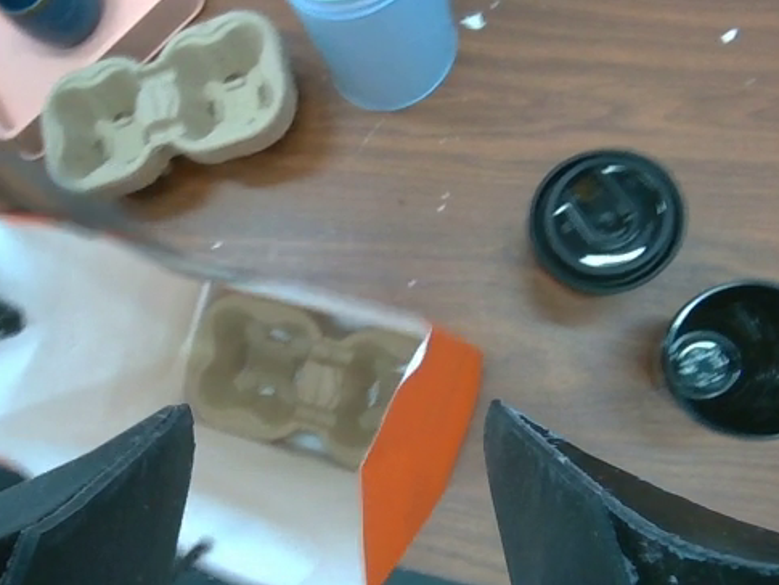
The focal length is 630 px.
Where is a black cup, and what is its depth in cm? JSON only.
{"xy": [752, 355], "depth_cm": 41.0}
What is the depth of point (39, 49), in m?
0.60
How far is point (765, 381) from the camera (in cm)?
39.5
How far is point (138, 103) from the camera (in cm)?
50.5
